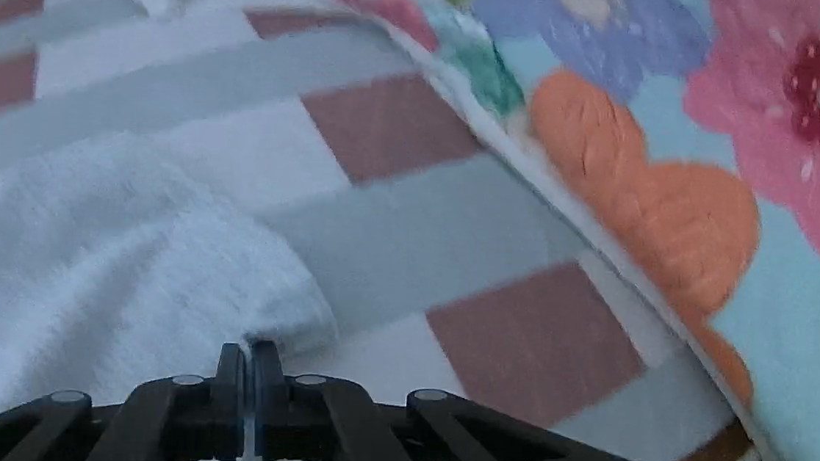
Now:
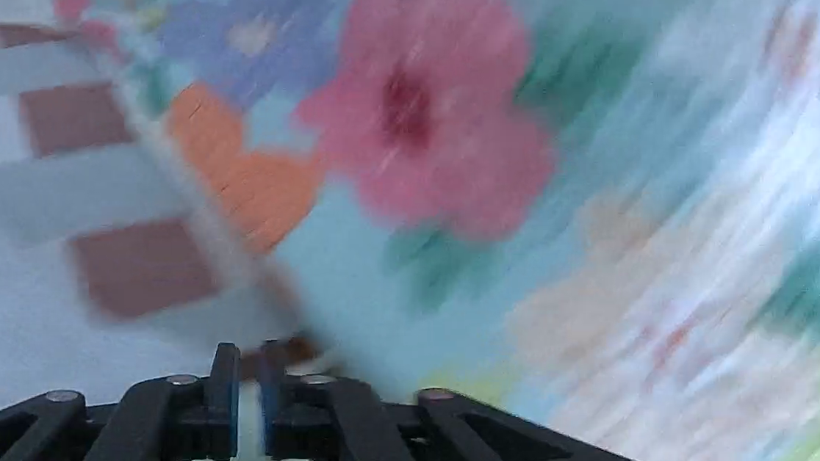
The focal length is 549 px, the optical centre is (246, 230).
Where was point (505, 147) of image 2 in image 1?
out of view
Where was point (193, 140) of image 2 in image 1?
[574, 149]
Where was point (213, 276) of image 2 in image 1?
[626, 346]
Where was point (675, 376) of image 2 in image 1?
out of view
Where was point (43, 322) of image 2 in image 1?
hidden
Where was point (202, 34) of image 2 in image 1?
[530, 0]
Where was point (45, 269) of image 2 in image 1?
[405, 360]
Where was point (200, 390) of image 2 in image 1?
on the gripper
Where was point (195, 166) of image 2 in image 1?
[582, 186]
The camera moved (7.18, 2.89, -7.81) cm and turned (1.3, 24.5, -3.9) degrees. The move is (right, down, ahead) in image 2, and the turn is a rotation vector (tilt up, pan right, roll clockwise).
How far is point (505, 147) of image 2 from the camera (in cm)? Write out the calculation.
Match in image 1: out of view, so can't triangulate
Depth: about 23.1 cm
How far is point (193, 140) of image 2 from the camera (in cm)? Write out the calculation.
Match in image 1: (574, 149)
Lens distortion: too large to triangulate
Depth: about 30.3 cm
